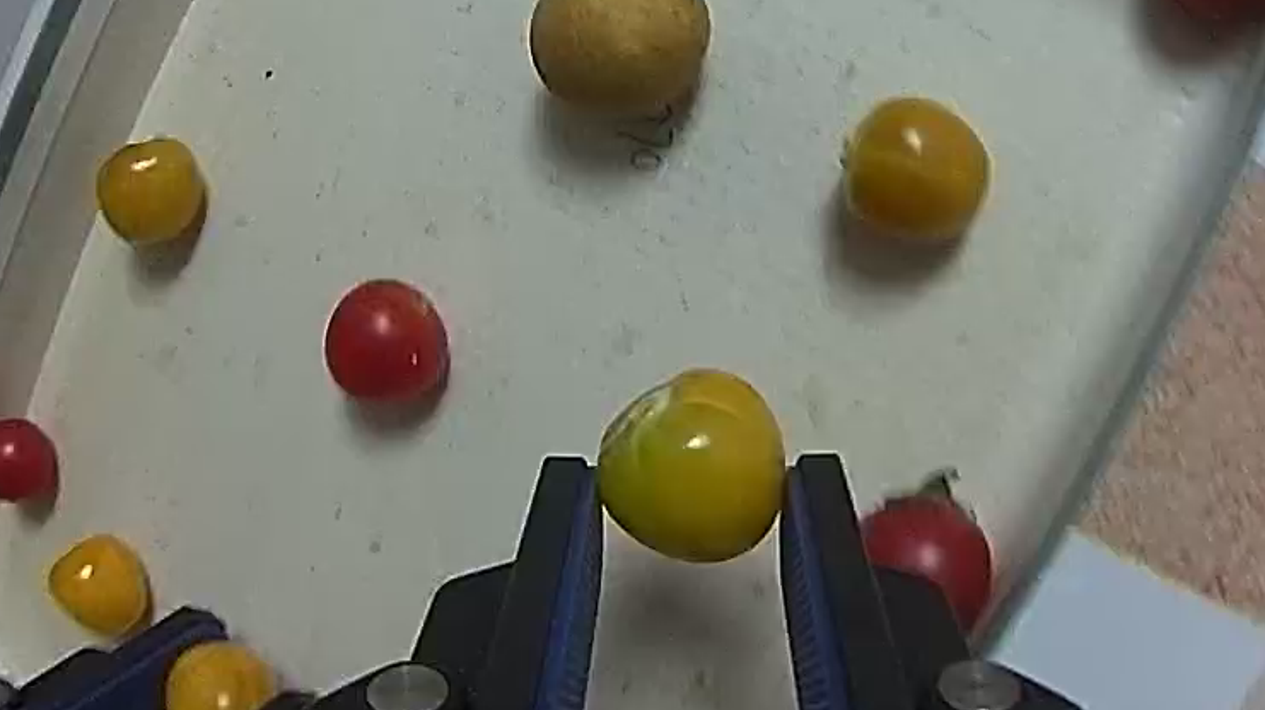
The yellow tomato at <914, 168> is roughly 21 mm across.
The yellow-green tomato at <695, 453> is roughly 21 mm across.
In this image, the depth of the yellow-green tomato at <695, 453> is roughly 111 mm.
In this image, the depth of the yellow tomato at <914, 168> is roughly 146 mm.
